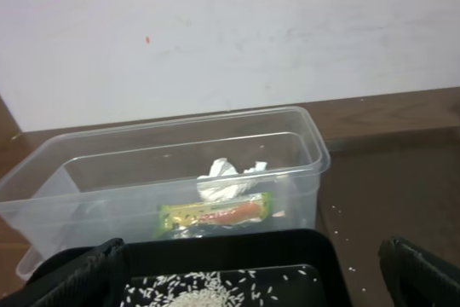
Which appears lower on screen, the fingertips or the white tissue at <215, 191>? the fingertips
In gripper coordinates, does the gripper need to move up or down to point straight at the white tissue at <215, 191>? down
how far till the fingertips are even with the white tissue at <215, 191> approximately 13.2 cm
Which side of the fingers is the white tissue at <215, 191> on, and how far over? 3.3 cm left
